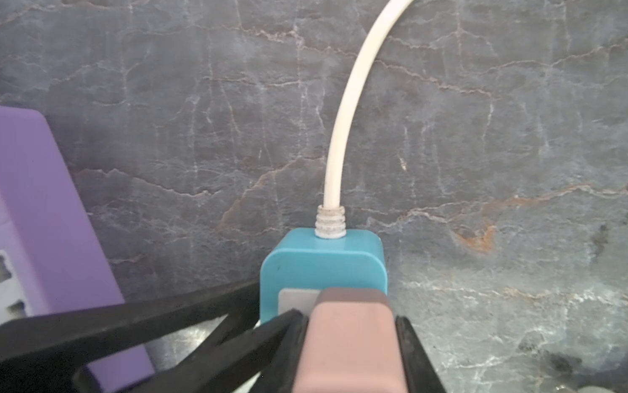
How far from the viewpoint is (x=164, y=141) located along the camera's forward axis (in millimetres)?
151

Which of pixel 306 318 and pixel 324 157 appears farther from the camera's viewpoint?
pixel 324 157

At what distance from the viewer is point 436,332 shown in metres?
0.135

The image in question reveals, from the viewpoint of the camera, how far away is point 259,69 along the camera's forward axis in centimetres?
13.7

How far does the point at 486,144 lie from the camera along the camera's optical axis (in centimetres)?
12.0

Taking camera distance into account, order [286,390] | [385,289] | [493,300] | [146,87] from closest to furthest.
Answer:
[286,390]
[385,289]
[493,300]
[146,87]

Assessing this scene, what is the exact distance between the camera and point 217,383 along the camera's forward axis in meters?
0.083

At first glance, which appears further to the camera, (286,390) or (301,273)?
(301,273)

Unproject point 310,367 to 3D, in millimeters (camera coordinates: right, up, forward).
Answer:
(0, -36, 68)

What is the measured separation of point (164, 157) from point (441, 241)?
0.141 m

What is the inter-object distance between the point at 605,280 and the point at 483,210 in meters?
0.062

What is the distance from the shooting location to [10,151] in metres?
0.143

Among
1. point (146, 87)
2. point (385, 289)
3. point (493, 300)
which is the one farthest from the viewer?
point (146, 87)

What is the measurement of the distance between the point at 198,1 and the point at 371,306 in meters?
0.150

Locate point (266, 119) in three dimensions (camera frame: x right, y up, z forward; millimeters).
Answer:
(-22, 36, 139)

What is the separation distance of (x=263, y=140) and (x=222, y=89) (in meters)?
0.031

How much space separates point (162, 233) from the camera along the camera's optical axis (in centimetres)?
15.7

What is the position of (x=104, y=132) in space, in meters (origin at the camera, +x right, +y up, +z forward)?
(-0.105, 0.031, 0.157)

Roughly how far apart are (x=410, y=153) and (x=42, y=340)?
5.43 inches

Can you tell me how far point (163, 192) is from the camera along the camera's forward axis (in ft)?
0.506

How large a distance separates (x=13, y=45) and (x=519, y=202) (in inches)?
10.37

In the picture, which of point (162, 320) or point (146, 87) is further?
point (146, 87)

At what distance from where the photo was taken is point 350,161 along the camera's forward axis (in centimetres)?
13.3
